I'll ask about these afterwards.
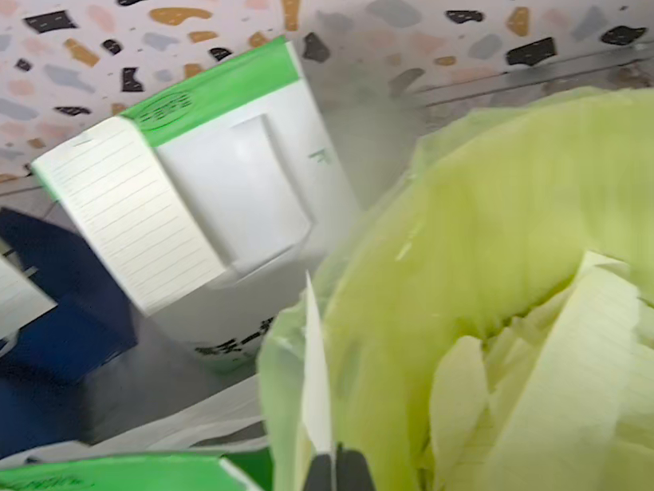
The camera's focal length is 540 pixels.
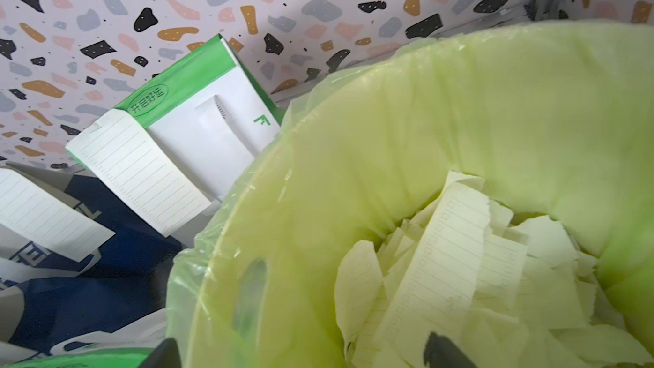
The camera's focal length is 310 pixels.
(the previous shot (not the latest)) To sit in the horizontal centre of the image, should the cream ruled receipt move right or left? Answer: right
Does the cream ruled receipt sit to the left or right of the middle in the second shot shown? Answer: left
